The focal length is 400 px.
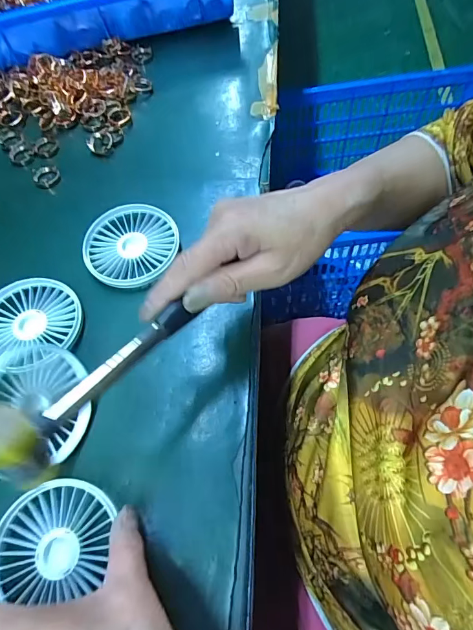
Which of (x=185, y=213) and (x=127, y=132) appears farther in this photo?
(x=127, y=132)

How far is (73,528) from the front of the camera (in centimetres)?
27.1

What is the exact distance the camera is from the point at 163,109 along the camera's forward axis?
47.7 cm

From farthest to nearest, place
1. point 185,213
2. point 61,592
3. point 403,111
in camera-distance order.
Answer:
point 403,111
point 185,213
point 61,592

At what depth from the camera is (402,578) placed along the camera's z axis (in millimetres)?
189

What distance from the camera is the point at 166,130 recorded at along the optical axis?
17.84 inches

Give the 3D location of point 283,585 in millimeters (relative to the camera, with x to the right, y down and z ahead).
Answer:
(49, 286, 424)

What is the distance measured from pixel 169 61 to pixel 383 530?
1.828 ft

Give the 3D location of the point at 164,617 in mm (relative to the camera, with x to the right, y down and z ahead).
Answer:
(-39, 163, 216)

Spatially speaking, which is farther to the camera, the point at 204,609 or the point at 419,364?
the point at 204,609

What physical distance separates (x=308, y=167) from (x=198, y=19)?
69.4 cm

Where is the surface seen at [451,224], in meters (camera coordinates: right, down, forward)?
(0.128, -0.054, 0.238)

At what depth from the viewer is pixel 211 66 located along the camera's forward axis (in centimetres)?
51.7

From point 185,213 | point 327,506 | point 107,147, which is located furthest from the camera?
point 107,147

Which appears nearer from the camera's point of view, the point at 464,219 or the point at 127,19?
the point at 464,219

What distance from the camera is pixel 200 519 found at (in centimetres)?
28.1

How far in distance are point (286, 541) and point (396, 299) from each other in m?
0.328

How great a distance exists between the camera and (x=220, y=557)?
0.889 ft

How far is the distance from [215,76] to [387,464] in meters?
0.497

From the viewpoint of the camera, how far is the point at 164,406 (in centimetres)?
32.1

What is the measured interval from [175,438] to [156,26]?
1.684ft

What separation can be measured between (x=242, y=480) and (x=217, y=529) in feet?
0.119

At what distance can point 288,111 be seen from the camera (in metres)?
1.008
